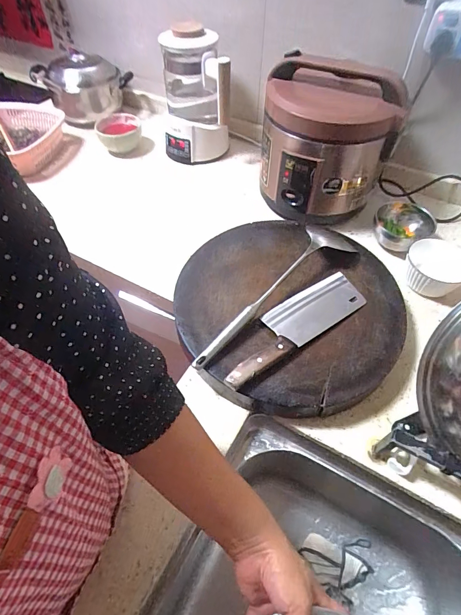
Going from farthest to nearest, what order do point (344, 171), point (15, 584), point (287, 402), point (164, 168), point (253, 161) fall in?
point (164, 168) → point (253, 161) → point (344, 171) → point (287, 402) → point (15, 584)

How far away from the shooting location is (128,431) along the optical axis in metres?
0.334

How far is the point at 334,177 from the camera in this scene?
677 mm

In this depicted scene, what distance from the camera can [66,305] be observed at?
9.88 inches

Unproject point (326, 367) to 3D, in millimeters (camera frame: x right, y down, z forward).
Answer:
(144, 90, 528)

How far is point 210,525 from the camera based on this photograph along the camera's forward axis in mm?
353

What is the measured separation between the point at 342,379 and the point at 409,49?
0.841m

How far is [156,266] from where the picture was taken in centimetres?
119.1

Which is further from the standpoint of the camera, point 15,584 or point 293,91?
point 293,91

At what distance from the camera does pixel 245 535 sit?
0.346 meters

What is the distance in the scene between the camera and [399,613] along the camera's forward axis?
1.808ft

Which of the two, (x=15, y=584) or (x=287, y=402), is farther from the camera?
(x=287, y=402)

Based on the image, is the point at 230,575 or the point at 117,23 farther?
the point at 117,23

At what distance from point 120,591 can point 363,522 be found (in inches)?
16.06

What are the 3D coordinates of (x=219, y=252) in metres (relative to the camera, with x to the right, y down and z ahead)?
(-0.020, -0.102, 0.657)

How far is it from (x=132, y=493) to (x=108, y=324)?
276 mm

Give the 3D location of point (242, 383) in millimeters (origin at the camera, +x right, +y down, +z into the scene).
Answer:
(16, 104, 486)

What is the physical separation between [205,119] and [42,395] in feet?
2.682

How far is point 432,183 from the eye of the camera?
811mm

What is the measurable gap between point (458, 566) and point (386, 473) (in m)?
0.228

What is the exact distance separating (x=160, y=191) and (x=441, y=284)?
78.2 cm

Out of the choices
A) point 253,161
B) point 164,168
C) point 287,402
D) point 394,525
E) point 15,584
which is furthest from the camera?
point 164,168

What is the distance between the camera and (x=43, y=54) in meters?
1.066
